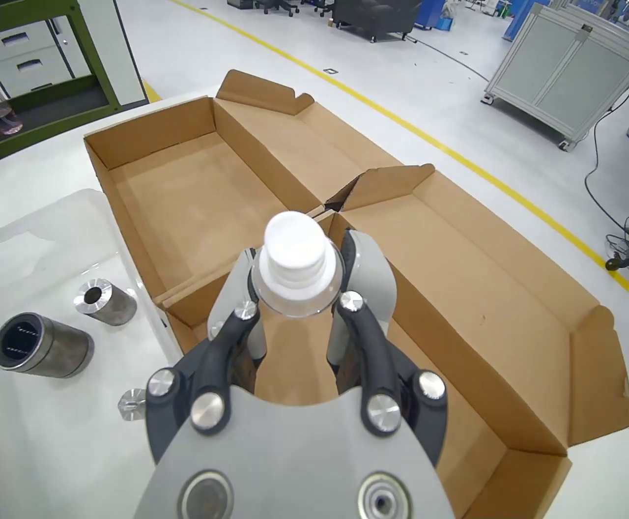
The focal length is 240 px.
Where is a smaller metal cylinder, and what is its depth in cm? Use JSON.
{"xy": [105, 300], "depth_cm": 23.3}
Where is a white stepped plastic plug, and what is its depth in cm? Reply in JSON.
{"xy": [293, 240], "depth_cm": 8.4}
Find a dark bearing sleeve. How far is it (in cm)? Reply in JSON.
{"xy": [43, 346], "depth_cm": 19.4}
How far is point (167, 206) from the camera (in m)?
0.358
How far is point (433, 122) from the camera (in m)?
1.853
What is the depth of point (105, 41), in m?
1.257
